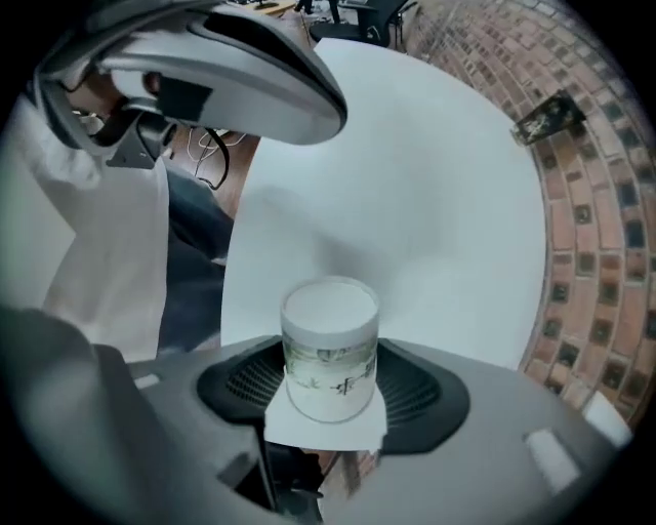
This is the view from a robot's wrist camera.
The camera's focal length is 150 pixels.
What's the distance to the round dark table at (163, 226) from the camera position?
I don't see any round dark table in this image.
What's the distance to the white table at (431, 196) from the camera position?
Roughly 0.164 m
